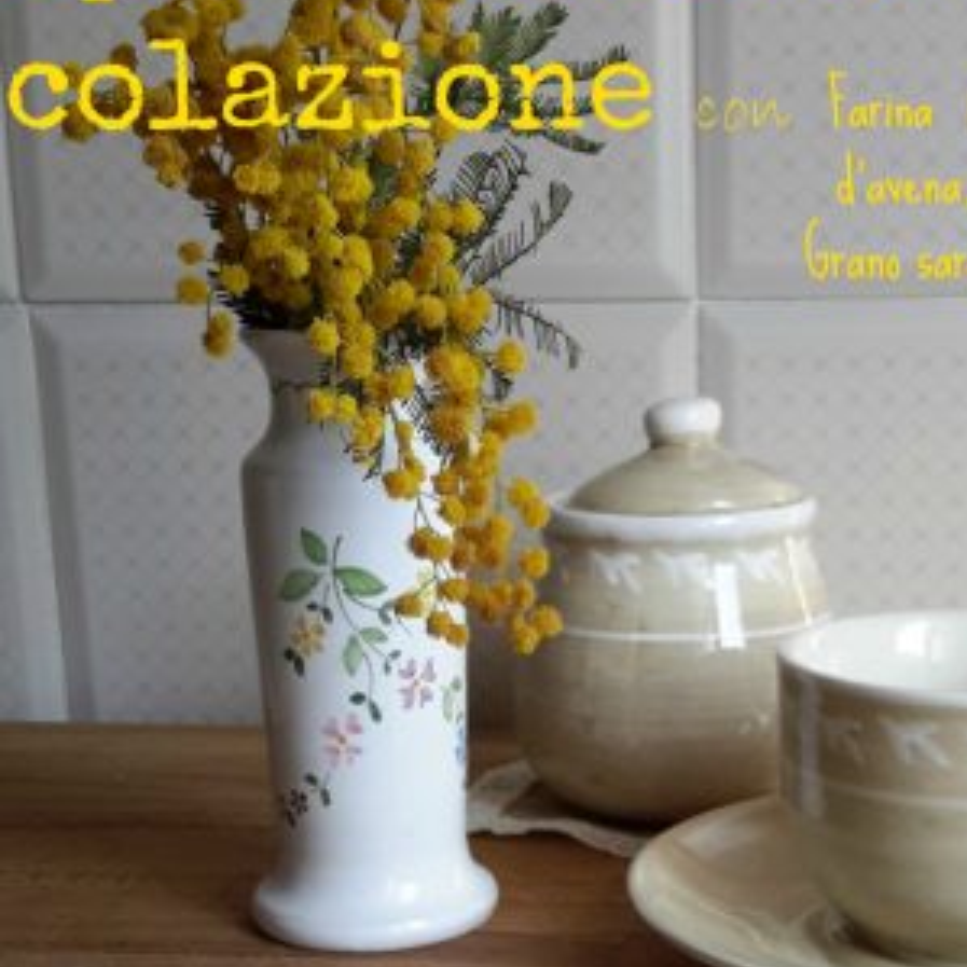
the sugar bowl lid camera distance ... 80.0 cm
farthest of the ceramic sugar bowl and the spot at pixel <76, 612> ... the spot at pixel <76, 612>
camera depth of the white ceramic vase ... 71.5 cm
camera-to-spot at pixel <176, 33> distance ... 63.5 cm
